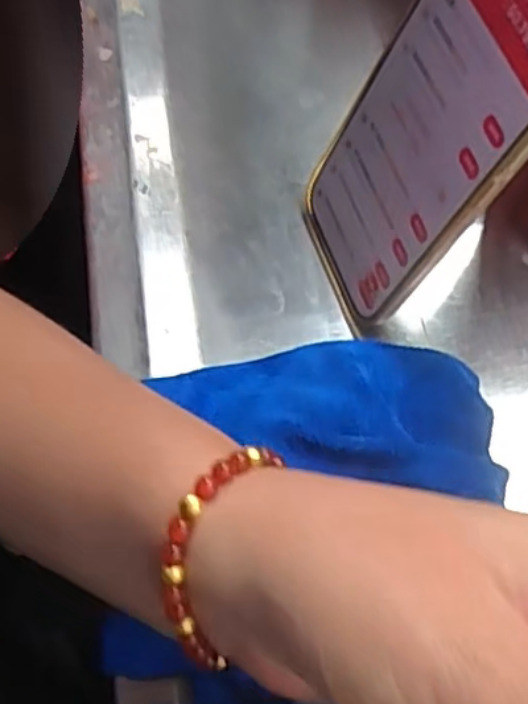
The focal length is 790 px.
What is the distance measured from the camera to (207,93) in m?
0.398

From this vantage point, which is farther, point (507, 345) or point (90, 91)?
point (90, 91)

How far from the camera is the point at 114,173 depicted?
1.238 ft

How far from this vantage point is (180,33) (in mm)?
413

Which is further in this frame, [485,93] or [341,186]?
[341,186]

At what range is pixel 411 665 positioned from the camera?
0.488 ft

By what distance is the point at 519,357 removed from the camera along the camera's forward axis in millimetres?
325

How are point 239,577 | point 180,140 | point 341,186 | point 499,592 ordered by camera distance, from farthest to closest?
point 180,140 > point 341,186 > point 239,577 > point 499,592

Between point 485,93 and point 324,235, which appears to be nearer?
point 485,93

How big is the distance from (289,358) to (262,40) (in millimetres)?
190

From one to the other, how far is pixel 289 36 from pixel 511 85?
20.1 cm

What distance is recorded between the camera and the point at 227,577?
181mm

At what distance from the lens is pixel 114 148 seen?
0.383 m

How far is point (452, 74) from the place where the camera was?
27.3cm

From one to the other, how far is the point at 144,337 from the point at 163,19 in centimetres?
18.2

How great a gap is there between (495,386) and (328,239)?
0.317ft

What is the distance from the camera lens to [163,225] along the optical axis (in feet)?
1.202

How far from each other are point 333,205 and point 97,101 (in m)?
0.135

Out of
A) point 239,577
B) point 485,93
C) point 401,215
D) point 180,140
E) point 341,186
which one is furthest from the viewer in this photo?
point 180,140

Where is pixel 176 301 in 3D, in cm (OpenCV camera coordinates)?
(-3.8, -2.1, 34.8)

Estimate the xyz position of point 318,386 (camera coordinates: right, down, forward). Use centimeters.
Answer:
(2.1, 1.3, 30.3)

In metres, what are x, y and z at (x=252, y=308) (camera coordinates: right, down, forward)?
(-0.005, -0.019, 0.346)

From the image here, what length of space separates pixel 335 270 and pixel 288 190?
5.3 cm
